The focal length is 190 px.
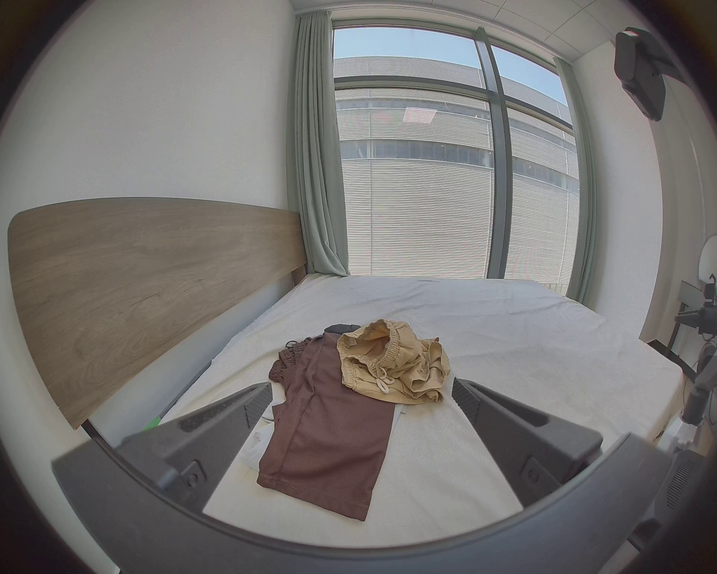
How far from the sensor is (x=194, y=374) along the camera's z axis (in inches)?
17.84

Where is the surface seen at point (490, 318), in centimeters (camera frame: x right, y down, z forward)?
(58.7, 14.1, 75.3)

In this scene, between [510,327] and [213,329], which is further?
[510,327]

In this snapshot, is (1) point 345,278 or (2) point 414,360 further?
(1) point 345,278

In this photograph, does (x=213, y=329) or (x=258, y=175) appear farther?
(x=258, y=175)

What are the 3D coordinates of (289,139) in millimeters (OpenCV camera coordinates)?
(-504, -1082, 1153)

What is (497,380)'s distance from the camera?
1.382 ft

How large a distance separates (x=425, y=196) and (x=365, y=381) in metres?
1.457

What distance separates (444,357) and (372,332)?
0.199m

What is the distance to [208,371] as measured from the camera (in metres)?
0.431

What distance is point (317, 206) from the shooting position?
4.160ft

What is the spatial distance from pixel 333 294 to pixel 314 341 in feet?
1.751

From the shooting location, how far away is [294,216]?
125.8 centimetres

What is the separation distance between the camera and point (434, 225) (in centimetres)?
145.9

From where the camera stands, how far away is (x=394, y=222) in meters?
1.458

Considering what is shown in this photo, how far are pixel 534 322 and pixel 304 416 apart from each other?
984 millimetres

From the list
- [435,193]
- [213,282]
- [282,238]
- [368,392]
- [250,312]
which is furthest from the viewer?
[435,193]

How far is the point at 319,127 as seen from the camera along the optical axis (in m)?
1.113

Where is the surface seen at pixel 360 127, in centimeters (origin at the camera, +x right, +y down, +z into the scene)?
(1.8, -125.4, 125.7)

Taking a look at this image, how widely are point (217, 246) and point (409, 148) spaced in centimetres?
148.4

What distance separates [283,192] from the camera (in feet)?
3.915

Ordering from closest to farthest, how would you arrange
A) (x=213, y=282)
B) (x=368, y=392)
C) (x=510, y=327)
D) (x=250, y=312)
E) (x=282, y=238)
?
(x=368, y=392), (x=213, y=282), (x=510, y=327), (x=250, y=312), (x=282, y=238)

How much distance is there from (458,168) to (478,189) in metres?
0.252
